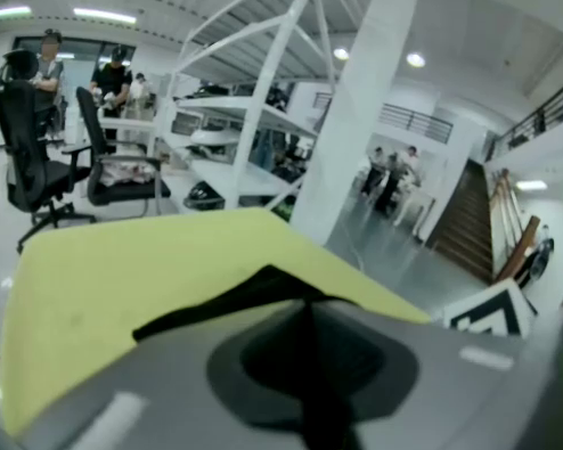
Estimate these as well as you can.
How much larger is the depth of the point at (312, 227) than that of the point at (335, 135)?
It's 23.4 cm deeper.

Is the point at (280, 127) less than 300 cm from the camera?
yes

If I'm looking through this camera, how far away is the point at (393, 129)?
Roughly 482.1 cm from the viewpoint.

